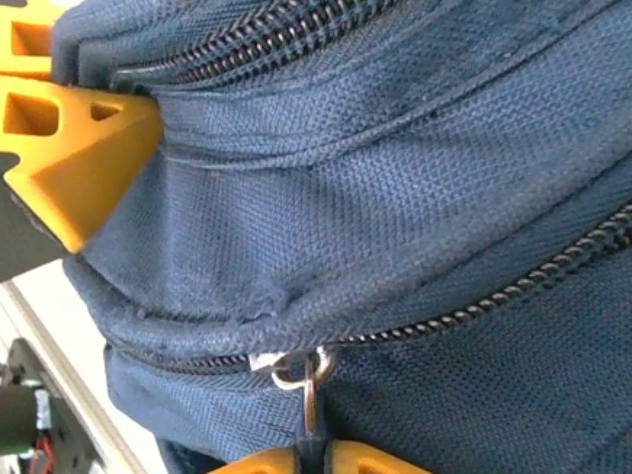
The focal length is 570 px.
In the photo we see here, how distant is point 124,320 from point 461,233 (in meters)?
0.065

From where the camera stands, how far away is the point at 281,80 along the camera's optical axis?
0.090 meters

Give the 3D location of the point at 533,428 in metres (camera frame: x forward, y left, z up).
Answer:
(0.091, -0.035, -0.031)

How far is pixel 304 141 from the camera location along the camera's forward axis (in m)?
0.091

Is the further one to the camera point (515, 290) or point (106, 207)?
point (106, 207)

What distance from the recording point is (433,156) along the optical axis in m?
0.084

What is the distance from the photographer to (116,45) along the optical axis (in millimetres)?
104

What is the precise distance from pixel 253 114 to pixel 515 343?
0.183ft

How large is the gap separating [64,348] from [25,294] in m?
0.119

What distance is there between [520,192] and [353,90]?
0.028m

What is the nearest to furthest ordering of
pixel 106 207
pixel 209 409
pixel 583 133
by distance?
pixel 583 133
pixel 209 409
pixel 106 207

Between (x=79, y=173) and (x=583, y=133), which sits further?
(x=79, y=173)

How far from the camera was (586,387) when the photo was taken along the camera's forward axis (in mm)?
89

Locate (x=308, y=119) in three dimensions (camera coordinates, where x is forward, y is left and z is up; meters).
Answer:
(0.090, 0.001, 0.018)

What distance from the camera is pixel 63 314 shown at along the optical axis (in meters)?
0.536

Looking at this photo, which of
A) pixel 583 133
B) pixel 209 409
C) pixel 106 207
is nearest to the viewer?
pixel 583 133

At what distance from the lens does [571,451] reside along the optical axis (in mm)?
91

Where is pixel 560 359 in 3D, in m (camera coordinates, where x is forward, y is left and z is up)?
(0.089, -0.038, -0.019)

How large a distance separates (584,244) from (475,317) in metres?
0.018

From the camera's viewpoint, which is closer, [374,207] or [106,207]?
[374,207]

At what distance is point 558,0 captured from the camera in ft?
0.261

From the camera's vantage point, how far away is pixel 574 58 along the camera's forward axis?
0.079 metres
